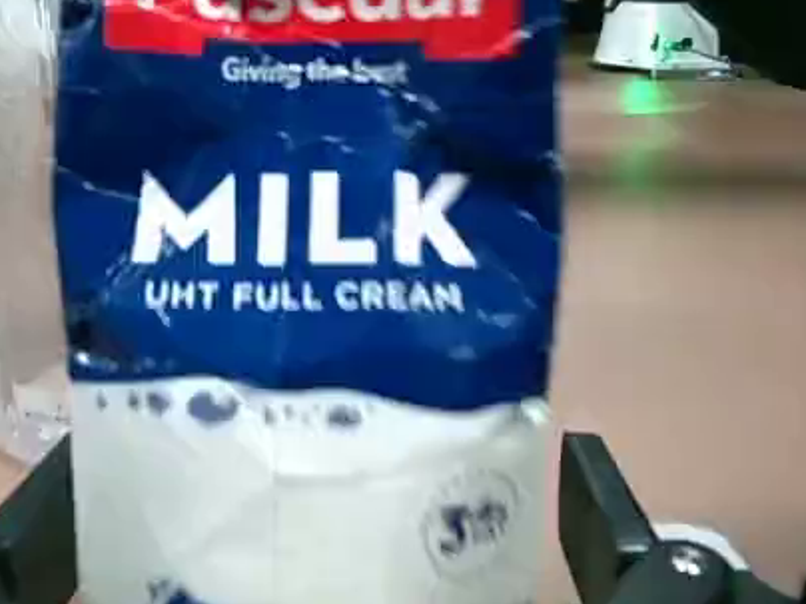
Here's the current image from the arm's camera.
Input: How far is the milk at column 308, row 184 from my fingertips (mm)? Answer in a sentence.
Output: The milk at column 308, row 184 lies roughly 84 millimeters from the fingertips.
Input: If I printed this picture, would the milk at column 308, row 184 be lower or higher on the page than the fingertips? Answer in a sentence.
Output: The milk at column 308, row 184 is higher in the picture.
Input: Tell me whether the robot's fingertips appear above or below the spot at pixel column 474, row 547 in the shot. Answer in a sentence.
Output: In the shot, the robot's fingertips are above the spot at pixel column 474, row 547.
